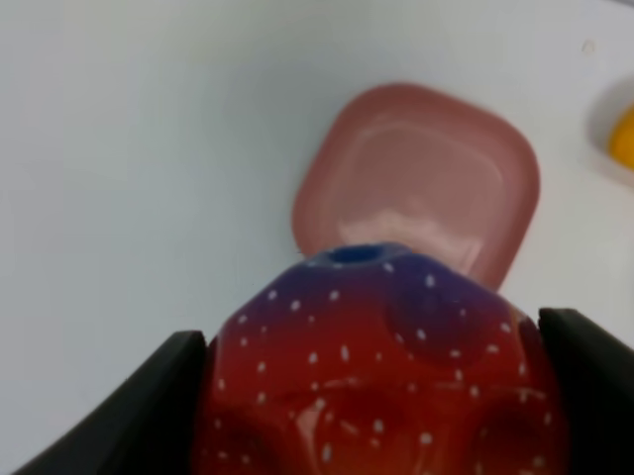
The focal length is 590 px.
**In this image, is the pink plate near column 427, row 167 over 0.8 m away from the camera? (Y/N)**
N

